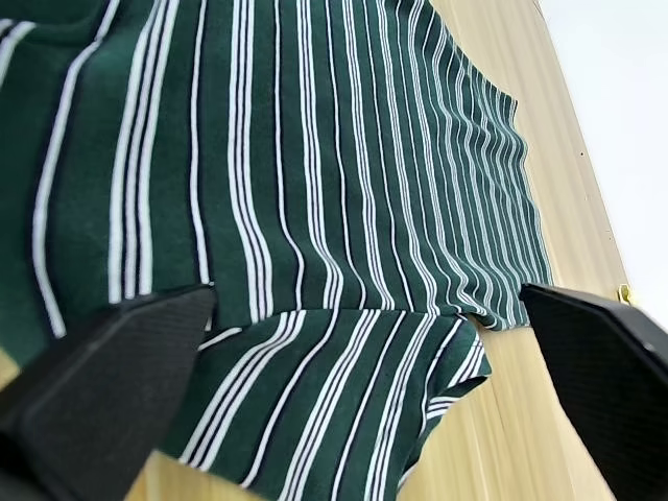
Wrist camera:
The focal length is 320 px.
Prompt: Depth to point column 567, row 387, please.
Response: Maybe 7.8 cm.

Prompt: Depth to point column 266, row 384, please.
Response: Maybe 12.3 cm.

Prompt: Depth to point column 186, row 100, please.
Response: Maybe 12.7 cm.

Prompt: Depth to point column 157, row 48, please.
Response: Maybe 12.1 cm.

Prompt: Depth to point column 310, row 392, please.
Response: Maybe 13.4 cm.

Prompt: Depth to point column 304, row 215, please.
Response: Maybe 15.8 cm.

